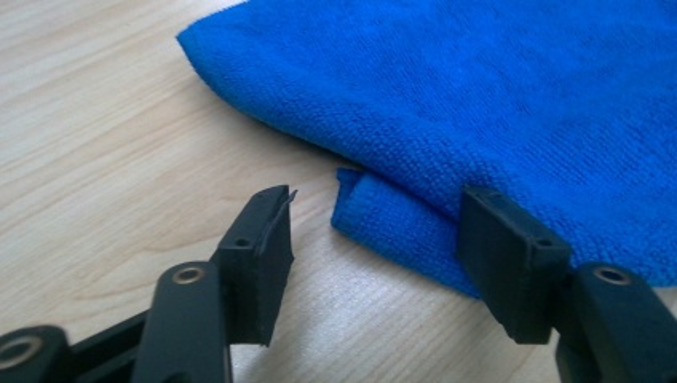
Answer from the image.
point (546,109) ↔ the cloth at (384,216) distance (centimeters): 7.9
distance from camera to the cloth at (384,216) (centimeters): 9.3
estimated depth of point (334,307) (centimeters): 10.6
